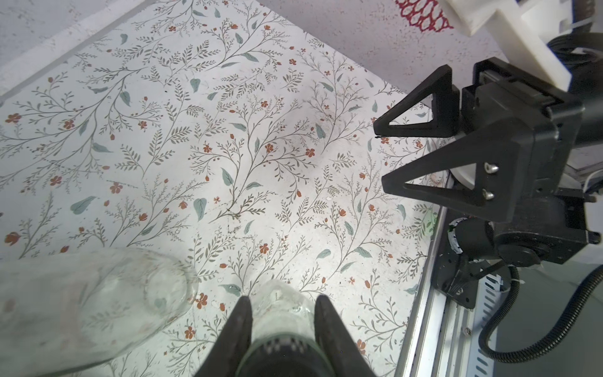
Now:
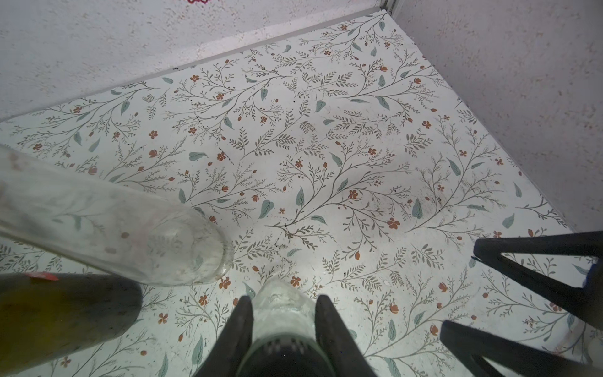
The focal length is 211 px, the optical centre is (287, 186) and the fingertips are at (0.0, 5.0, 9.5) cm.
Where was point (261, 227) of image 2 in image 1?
[206, 227]
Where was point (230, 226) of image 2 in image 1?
[173, 247]
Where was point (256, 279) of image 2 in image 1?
[230, 273]
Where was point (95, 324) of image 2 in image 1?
out of view
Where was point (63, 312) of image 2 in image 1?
out of view
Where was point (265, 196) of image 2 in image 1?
[193, 197]
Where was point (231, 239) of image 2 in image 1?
[183, 258]
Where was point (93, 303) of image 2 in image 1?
out of view
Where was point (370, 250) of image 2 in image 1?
[305, 183]
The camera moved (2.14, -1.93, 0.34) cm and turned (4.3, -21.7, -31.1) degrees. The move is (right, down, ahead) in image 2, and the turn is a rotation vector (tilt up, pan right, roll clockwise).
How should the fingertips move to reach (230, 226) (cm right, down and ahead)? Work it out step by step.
Match in image 1: (173, 247)
Lens distortion: small, but non-square pixels can throw off triangulation
Estimated depth ≈ 34.0 cm
Right of the camera ≈ -9.1 cm
Down from the camera ≈ 6.1 cm
From the fingertips = (right, down, depth) − fingertips = (-9.1, 6.1, 34.0) − (0.0, 5.0, 9.5) = (-9.1, 1.1, 24.5) cm
Between the fingers? no
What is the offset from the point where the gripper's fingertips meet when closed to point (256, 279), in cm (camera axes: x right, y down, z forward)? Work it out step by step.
Match in image 1: (230, 273)
Lens distortion: small
Without the rotation = (230, 273) rotated by (-4.3, 21.7, 31.1) degrees = (268, 265)
Disparity in y = 265 − 279 = -14 px
Pixels from centre = 265 − 186 = 79 px
Depth = (focal length × move down − pixels from centre × move ahead) ÷ disparity = (211 × (-1.93) − 79 × 0.34) ÷ (-14) = (-407.23 − 26.86) ÷ (-14) = -434.09 ÷ (-14) = 31.0 cm
Right of the camera ≈ -4.5 cm
Down from the camera ≈ 12.9 cm
From the fingertips = (right, down, depth) − fingertips = (-4.5, 12.9, 31.0) − (0.0, 5.0, 9.5) = (-4.5, 7.9, 21.5) cm
Between the fingers? no
